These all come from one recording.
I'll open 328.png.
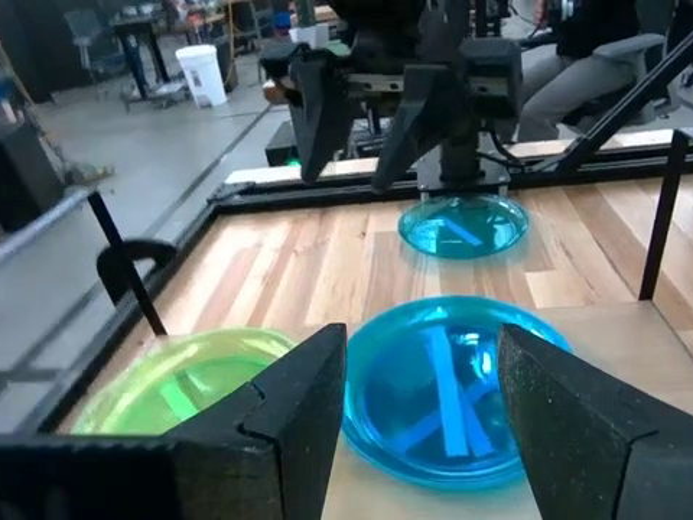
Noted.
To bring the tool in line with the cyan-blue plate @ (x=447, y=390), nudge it right.
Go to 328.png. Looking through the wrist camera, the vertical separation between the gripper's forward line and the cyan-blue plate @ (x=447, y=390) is 5.1 inches down.
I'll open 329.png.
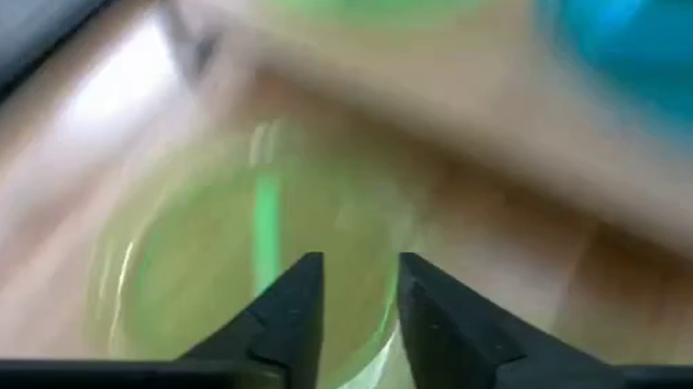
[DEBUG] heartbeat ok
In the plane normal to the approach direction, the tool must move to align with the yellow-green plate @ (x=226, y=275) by 2.3 inches left and 2.1 inches down.
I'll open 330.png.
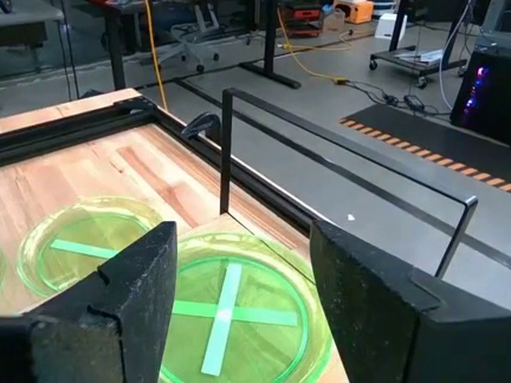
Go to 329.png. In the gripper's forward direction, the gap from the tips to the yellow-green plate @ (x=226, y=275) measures 3.7 inches.
